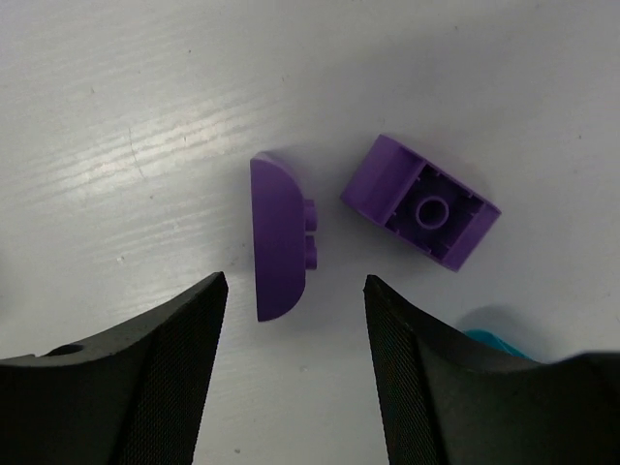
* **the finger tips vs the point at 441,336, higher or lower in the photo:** Higher.
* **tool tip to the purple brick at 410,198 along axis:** 2 cm.
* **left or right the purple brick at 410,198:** Right.
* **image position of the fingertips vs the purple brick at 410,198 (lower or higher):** Lower.
